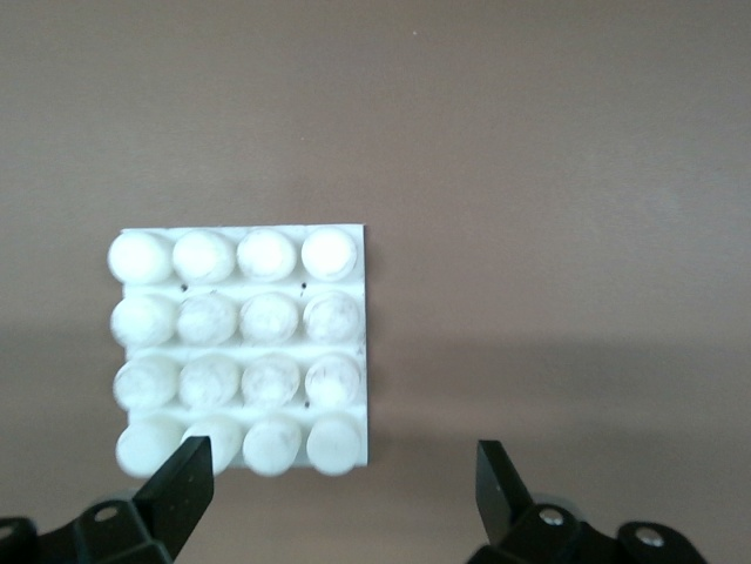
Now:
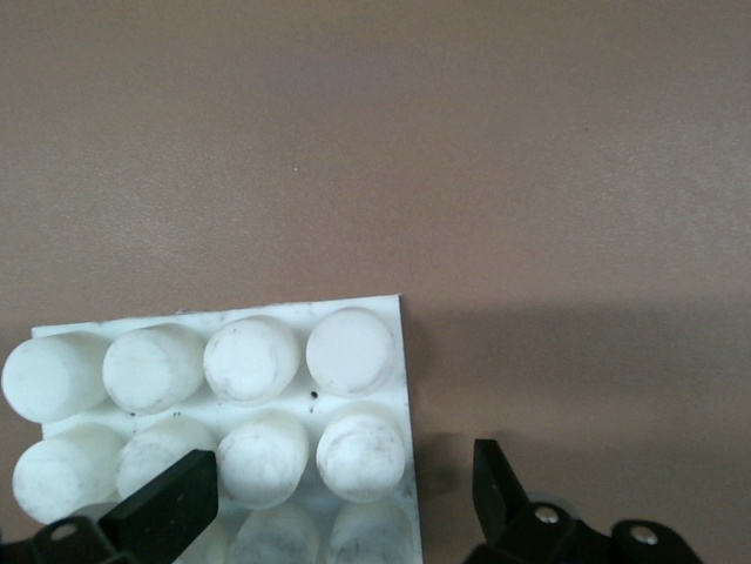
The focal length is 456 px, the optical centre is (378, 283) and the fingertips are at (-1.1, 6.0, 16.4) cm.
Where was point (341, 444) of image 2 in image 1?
[319, 308]
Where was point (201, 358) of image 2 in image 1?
[235, 252]
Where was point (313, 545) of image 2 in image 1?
[296, 376]
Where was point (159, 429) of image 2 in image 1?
[205, 295]
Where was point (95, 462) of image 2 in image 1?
[163, 312]
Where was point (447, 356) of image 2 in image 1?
[392, 268]
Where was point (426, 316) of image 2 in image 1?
[381, 241]
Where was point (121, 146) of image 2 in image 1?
[187, 114]
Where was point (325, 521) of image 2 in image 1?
[305, 366]
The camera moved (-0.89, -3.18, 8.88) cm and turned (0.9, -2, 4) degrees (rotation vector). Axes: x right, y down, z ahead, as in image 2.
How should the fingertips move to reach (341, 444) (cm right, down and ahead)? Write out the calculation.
Match in image 1: (319, 308)
Lens distortion: small
Corrected for the turn = (319, 308) rotated by (-0.9, 2, -4) degrees = (337, 319)
Shift in y = 319 - 444 = -125 px
Pixels from centre = 319 - 283 = 36 px
Depth = (focal length * move down - pixels from centre * move ahead) / shift = (456 * (-3.18) - 36 * 8.88) / (-125) = (-1450.08 - 319.68) / (-125) = -1769.76 / (-125) = 14.2 cm
Right of the camera = (x - centre x) * depth / focal length = (341 - 378) * 14.2 / 456 = -1.2 cm
Down from the camera = (y - centre y) * depth / focal length = (444 - 283) * 14.2 / 456 = 5.0 cm
From the fingertips = (right, down, depth) - fingertips = (-1.2, 5.0, 14.2) - (-1.1, 6.0, 16.4) = (-0.1, -1.0, -2.2) cm
Between the fingers? maybe
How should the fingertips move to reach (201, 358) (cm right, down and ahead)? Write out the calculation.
Match in image 1: (235, 252)
Lens distortion: small
Corrected for the turn = (235, 252) rotated by (-0.9, 2, -4) degrees = (251, 269)
Shift in y = 269 - 358 = -89 px
Pixels from centre = 269 - 283 = -14 px
Depth = (focal length * move down - pixels from centre * move ahead) / shift = (456 * (-3.18) - (-14) * 8.88) / (-89) = (-1450.08 - (-124.32)) / (-89) = -1325.76 / (-89) = 14.9 cm
Right of the camera = (x - centre x) * depth / focal length = (201 - 378) * 14.9 / 456 = -5.8 cm
Down from the camera = (y - centre y) * depth / focal length = (358 - 283) * 14.9 / 456 = 2.5 cm
From the fingertips = (right, down, depth) - fingertips = (-5.8, 2.5, 14.9) - (-1.1, 6.0, 16.4) = (-4.7, -3.5, -1.5) cm
Between the fingers? no
